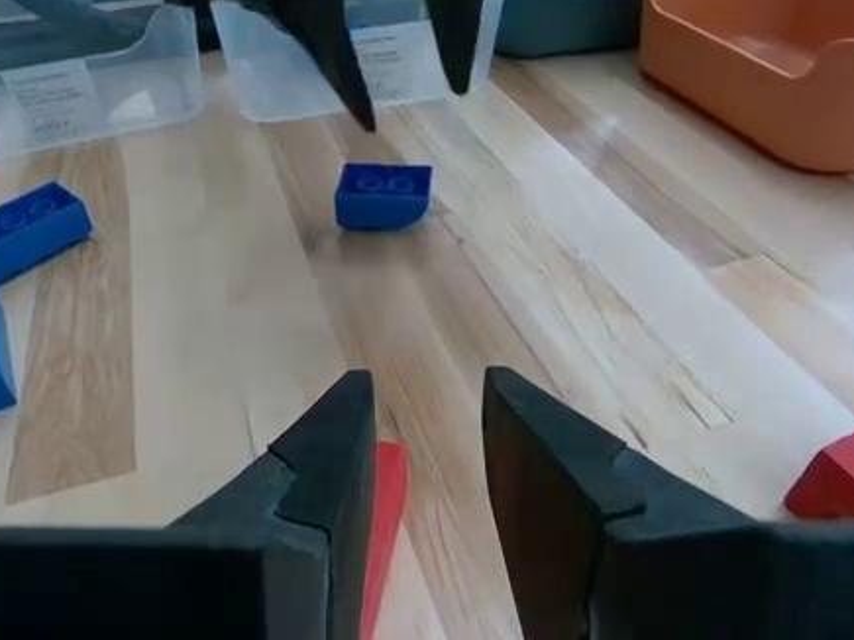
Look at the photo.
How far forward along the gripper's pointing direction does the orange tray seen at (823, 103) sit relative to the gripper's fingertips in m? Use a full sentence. The forward distance from the fingertips along the tool axis to the orange tray is 0.248 m.
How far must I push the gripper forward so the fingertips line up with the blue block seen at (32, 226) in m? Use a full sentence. The gripper's remaining advance to be level with the blue block seen at (32, 226) is 0.212 m.
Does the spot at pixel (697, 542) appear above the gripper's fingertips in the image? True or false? False.
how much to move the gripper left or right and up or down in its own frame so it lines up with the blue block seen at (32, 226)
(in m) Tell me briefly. Shift 0.176 m to the left and 0.025 m down.
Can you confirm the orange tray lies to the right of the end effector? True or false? True
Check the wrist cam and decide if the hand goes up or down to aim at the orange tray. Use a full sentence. In image space, the end effector points at the orange tray after moving up.
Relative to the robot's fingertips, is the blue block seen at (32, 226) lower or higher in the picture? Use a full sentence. In the picture, the blue block seen at (32, 226) appears higher than the robot's fingertips.
